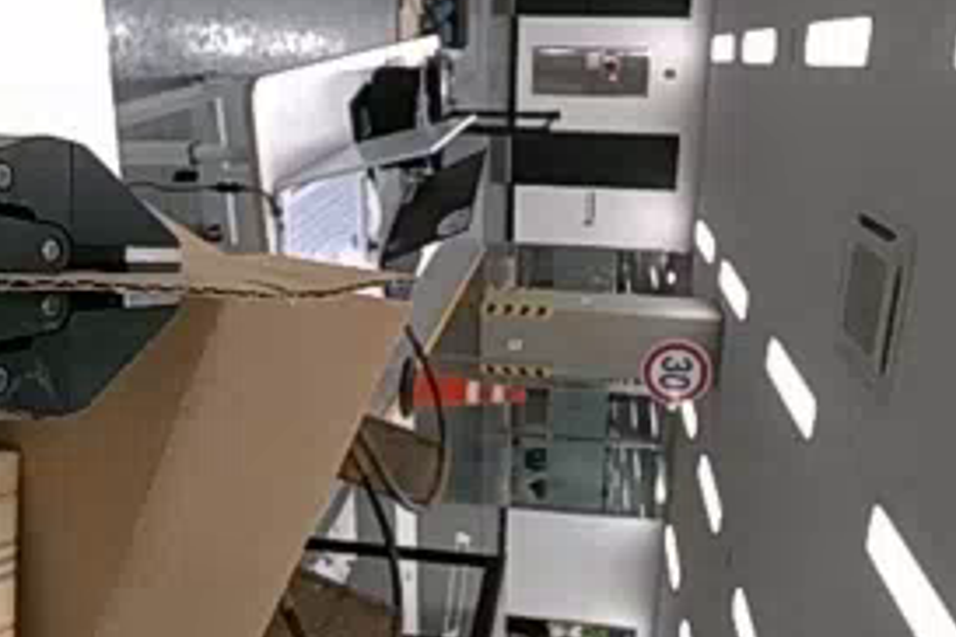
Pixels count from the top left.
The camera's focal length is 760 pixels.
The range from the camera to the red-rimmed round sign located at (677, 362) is 5.23 meters.
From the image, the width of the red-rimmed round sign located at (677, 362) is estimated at 0.48 meters.
